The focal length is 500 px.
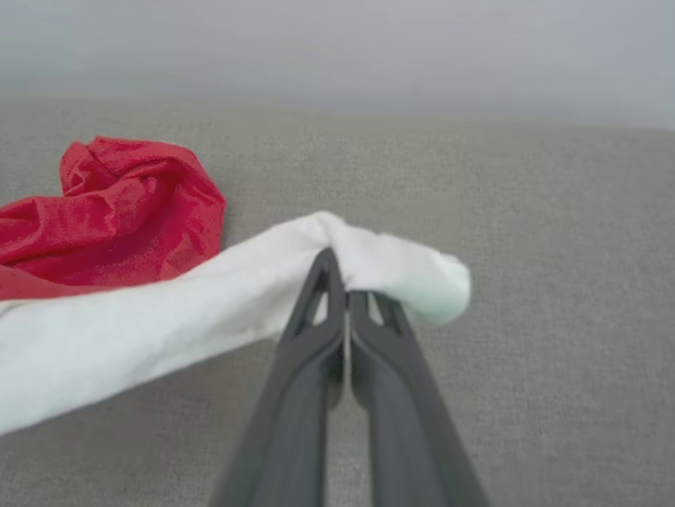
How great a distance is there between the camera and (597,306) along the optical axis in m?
0.30

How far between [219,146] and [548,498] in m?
0.33

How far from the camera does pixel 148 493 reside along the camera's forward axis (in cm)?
25.0

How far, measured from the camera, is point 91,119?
1.439ft

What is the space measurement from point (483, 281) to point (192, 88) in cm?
48.7

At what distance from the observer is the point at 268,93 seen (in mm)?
619

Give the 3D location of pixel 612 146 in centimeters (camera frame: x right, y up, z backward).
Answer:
(22.5, 8.8, -39.3)

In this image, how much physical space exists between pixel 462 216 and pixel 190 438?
22.3cm

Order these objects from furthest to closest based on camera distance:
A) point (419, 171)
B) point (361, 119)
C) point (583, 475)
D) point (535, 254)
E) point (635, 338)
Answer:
point (361, 119)
point (419, 171)
point (535, 254)
point (635, 338)
point (583, 475)

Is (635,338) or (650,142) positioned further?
(650,142)

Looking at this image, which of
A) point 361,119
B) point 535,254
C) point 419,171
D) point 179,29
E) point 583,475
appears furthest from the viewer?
point 179,29

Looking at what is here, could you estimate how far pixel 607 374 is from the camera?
0.28 metres

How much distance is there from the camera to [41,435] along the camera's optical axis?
0.27m

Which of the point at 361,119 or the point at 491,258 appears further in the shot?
the point at 361,119

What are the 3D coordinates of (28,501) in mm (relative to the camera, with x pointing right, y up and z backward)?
(-159, -128, -252)

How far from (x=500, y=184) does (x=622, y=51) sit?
0.909 feet

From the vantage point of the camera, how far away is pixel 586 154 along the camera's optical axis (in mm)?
386

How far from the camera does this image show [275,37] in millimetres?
553

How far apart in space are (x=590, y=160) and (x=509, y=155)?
6.3 centimetres

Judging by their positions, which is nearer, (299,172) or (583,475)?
(583,475)

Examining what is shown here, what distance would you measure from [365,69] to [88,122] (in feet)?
1.00

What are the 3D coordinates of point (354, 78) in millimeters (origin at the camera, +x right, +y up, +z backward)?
(20, 211, -582)

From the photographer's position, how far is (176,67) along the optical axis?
23.98 inches
